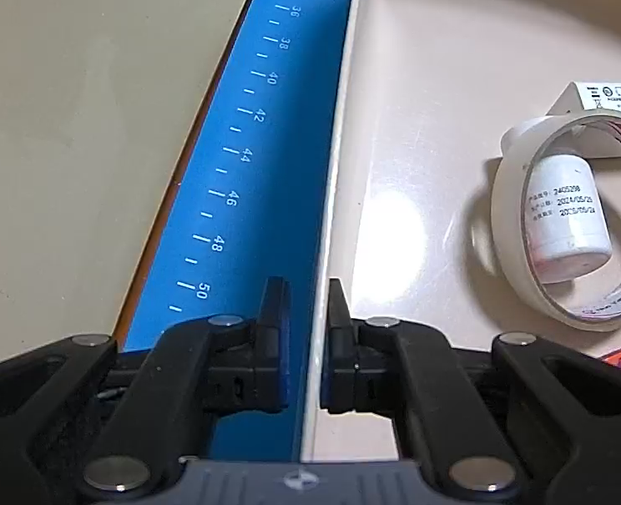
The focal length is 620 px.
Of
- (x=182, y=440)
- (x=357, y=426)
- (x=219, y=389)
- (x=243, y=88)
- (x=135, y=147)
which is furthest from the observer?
(x=135, y=147)

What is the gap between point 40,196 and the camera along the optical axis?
0.706 meters

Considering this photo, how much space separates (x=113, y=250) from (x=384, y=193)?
51.9 cm

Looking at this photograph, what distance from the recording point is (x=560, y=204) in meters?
0.220

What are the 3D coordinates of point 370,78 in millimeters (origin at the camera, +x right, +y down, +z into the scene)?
(27, -77, 266)

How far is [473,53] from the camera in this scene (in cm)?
28.0

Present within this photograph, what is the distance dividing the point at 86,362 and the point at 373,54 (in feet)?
0.732

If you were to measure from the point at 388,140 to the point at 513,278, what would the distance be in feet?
0.258

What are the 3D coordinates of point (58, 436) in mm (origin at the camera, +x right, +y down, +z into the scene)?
(-30, 23, 69)

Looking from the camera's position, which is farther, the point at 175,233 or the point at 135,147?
the point at 135,147

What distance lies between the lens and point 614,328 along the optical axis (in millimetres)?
230

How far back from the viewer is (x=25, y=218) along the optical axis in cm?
69.6

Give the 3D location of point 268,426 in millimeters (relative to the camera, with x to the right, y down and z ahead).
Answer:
(-15, 62, 214)

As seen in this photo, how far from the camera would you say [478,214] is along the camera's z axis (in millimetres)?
255

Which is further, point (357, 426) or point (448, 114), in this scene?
point (448, 114)

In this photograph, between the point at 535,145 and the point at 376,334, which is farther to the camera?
the point at 535,145

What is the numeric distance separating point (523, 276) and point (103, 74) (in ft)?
2.251

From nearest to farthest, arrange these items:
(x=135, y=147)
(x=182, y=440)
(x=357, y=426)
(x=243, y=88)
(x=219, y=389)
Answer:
(x=182, y=440) < (x=219, y=389) < (x=357, y=426) < (x=243, y=88) < (x=135, y=147)

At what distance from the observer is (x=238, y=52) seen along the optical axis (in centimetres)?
26.4

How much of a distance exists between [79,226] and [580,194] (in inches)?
24.14

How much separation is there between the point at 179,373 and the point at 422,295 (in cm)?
16.9

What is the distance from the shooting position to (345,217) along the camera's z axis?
244 mm

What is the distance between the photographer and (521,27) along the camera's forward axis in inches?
11.37
